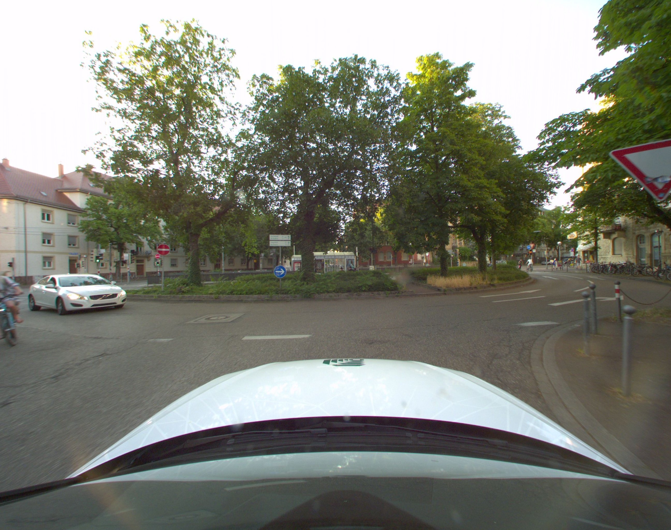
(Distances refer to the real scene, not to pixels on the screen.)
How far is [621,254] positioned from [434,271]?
85.1 ft

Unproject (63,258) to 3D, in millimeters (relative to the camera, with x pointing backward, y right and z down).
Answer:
(-34570, -38042, -687)

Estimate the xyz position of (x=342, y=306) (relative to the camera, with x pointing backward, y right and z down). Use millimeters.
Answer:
(-9349, 77, 1557)

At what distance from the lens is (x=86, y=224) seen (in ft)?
108

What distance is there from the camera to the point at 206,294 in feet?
40.2

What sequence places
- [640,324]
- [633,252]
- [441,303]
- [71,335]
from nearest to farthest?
[640,324], [71,335], [441,303], [633,252]

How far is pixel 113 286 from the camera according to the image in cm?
1043

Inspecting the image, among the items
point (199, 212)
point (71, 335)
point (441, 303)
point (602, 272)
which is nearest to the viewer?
point (71, 335)

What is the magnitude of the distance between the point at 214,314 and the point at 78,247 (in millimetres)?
44249

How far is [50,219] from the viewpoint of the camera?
33237 mm

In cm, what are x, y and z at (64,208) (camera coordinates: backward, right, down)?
(-3439, -3776, -741)

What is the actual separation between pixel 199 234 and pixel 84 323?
312 inches

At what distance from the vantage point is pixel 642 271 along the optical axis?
1995 centimetres

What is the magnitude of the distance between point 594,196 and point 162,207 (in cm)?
2999

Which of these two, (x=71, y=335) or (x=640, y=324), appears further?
(x=71, y=335)

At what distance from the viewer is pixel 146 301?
1260 cm

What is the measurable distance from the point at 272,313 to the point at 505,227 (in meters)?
17.0

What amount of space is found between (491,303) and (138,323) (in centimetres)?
1135

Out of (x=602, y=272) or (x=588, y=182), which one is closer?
(x=588, y=182)

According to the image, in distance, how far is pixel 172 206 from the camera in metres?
12.8

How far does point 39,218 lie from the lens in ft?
104

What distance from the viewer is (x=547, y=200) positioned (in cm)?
1526

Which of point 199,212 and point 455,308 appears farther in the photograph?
point 199,212
